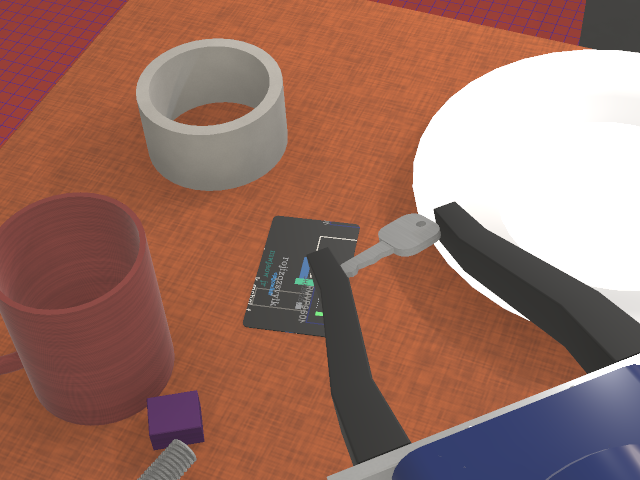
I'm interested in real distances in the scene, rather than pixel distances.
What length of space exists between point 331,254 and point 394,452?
0.368ft

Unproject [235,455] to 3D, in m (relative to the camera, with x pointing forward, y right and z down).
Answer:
(0.564, -0.044, 0.111)

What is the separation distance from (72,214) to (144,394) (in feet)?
0.334

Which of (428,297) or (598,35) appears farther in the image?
(598,35)

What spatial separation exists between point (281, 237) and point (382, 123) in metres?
0.118

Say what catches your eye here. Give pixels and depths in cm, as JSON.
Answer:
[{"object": "card", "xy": [290, 277], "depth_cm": 64.0}, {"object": "key", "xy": [397, 241], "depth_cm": 42.3}]

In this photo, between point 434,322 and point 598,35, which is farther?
point 598,35

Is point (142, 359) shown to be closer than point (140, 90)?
Yes

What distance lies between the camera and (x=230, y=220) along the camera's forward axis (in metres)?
0.674

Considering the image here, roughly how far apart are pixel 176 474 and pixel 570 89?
36.6 centimetres

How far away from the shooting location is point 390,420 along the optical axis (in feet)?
1.086

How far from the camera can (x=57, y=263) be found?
23.20 inches

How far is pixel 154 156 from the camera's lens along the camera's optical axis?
0.695 m

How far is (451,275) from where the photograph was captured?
2.089ft

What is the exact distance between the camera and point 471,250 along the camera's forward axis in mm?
401

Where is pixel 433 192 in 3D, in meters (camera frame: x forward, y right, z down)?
(0.656, 0.068, -0.028)

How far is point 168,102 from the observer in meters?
0.723

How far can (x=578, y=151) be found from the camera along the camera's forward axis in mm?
694
